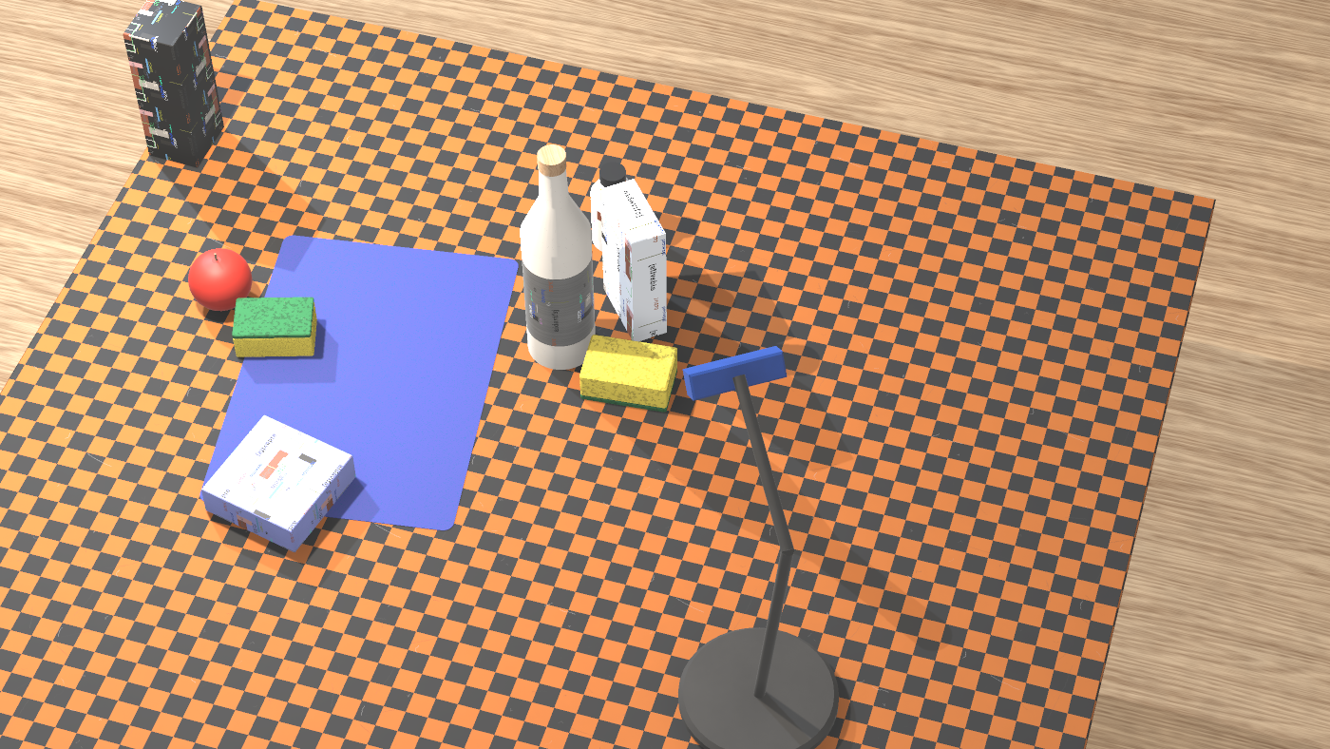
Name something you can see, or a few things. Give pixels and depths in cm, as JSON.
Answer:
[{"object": "box", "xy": [278, 483], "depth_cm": 285.4}]

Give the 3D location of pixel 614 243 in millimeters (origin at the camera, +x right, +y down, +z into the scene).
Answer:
(-56, -144, 2969)

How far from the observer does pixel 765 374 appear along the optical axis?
8.054 ft

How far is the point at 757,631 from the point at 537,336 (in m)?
0.442

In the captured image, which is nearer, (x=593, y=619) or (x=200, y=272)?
(x=593, y=619)

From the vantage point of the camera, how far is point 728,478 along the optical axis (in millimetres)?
2903

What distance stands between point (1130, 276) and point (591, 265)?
0.636 m

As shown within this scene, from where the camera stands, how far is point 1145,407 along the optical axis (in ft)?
9.720

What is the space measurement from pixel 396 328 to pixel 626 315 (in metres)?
0.261

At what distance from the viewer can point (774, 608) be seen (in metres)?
2.521

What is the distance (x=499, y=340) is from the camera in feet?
9.937

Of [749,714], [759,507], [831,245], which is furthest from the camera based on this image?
[831,245]

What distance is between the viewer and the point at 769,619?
2.546m

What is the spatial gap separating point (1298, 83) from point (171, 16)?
6.820 ft

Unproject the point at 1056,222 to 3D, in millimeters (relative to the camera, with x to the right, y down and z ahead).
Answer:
(456, -176, 3140)

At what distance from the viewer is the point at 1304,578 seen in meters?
3.780

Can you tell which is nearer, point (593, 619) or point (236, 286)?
point (593, 619)

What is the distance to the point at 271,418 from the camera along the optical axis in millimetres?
2910
